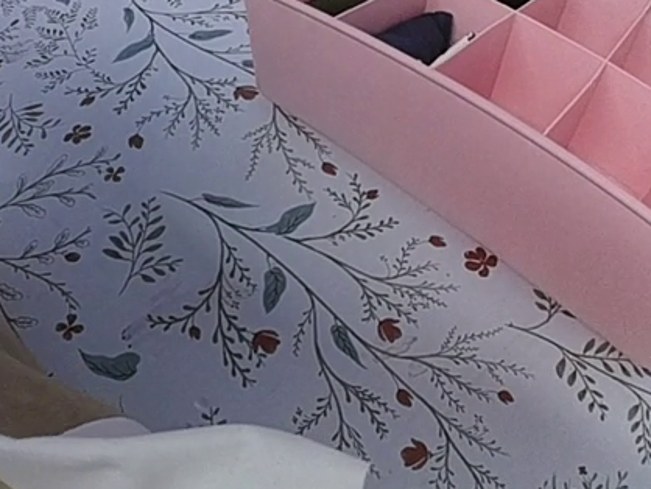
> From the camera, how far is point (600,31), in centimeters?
32.8 centimeters
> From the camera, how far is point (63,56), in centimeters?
33.3 centimeters
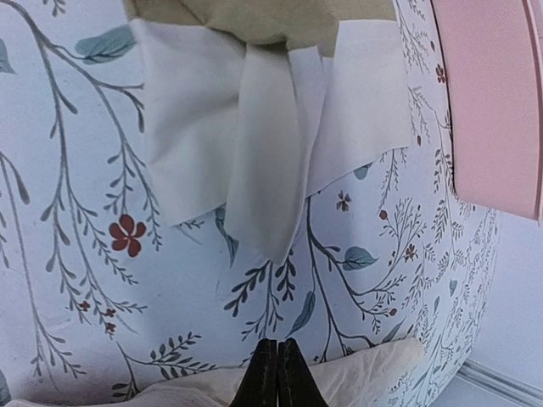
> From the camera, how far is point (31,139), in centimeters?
6.9 centimeters
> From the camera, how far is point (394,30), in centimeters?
14.2 centimeters
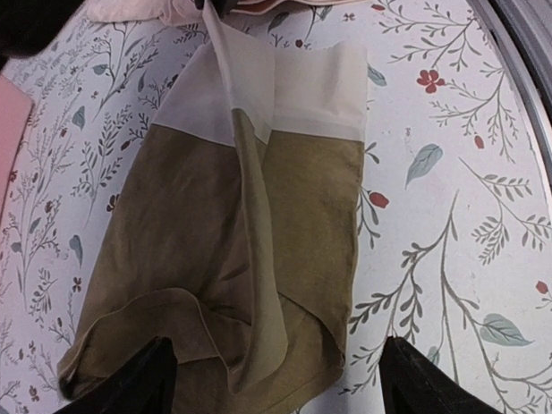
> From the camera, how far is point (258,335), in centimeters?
12.6 centimeters
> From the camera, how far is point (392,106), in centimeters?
16.3 centimeters
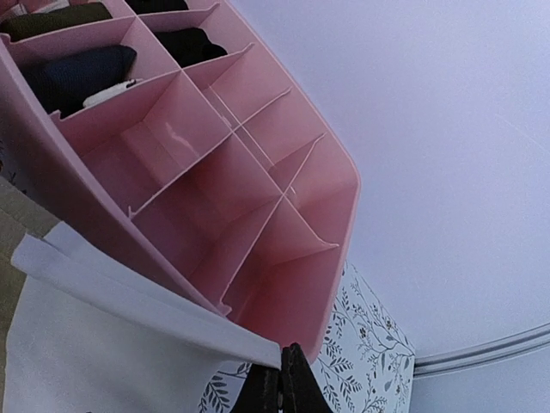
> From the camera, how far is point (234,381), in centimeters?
19.5 centimeters
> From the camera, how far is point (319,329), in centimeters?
16.3 centimeters
